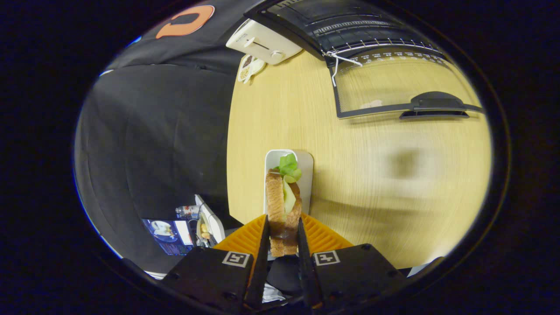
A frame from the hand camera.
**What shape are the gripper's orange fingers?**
Roughly triangular

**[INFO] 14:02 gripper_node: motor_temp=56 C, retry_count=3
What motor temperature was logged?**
56 C

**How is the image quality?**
The fisheye view is heavily distorted, with black around the edges.

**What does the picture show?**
A wide-angle view of a gripper with orange fingers at a sandwich with green leaf, over a light wooden table with a dark rack at the far side.

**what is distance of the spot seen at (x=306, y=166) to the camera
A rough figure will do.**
Somewhere near 0.20 metres.

